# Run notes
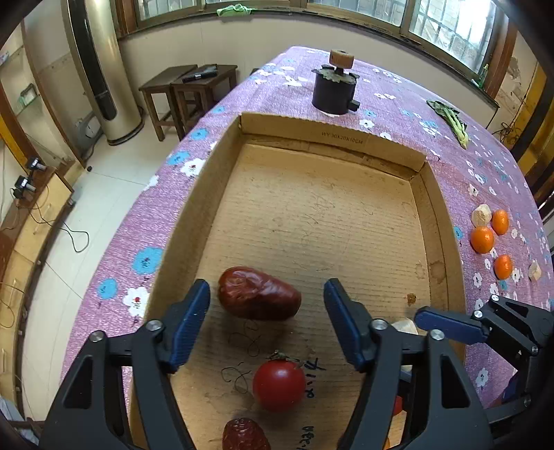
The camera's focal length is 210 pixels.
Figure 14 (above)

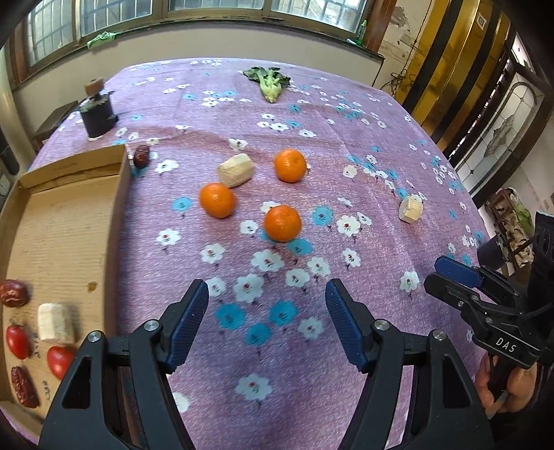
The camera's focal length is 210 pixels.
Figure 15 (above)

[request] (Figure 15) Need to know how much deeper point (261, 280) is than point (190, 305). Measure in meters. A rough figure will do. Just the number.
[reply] 0.08
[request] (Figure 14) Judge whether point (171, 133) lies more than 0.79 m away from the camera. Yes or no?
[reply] yes
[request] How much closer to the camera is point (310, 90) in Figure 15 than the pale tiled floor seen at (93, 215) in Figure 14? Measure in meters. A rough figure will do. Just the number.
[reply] 0.64
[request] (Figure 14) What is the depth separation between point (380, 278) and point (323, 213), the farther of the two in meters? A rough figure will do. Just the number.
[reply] 0.03
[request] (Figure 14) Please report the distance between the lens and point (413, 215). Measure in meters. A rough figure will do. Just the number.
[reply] 0.18
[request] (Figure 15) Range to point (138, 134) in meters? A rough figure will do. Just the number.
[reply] 0.24
